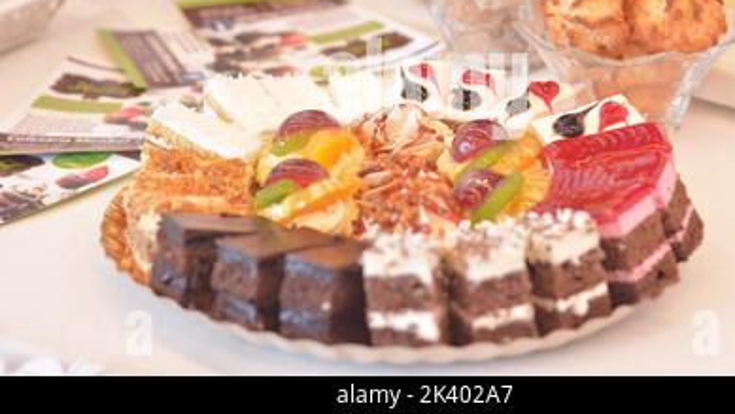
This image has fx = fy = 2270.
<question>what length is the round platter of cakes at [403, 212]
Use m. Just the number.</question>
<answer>0.30</answer>
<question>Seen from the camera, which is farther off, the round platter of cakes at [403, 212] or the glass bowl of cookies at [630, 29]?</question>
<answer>glass bowl of cookies</answer>
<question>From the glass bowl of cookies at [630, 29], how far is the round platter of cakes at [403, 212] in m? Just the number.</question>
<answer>0.27</answer>
